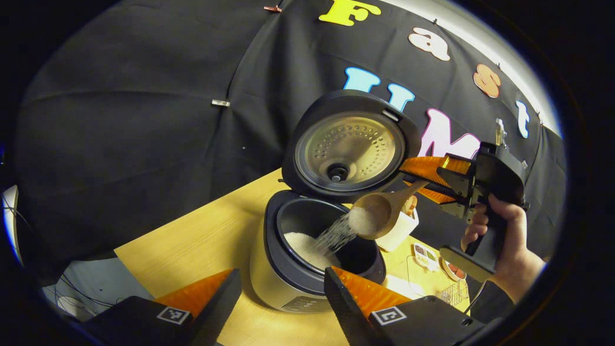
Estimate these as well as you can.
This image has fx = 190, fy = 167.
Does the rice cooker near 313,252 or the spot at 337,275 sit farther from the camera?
The rice cooker near 313,252, it's more distant.
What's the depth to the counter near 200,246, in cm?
Its depth is about 31.8 cm.
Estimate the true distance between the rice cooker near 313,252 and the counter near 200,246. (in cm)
approx 24.1 cm
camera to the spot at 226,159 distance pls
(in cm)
Its depth is about 92.3 cm.
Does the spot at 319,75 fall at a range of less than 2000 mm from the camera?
Yes.
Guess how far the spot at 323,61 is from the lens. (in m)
I'd say 0.762 m.
